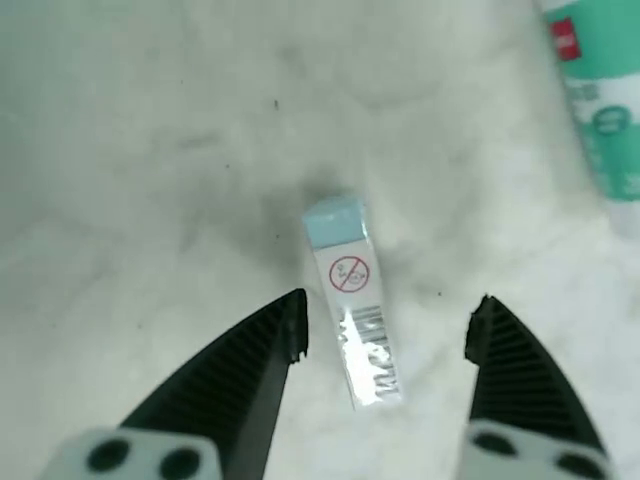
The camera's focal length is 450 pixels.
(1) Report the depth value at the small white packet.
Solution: approximately 118 millimeters
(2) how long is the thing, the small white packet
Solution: approximately 60 millimeters
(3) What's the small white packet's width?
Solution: approximately 14 millimeters
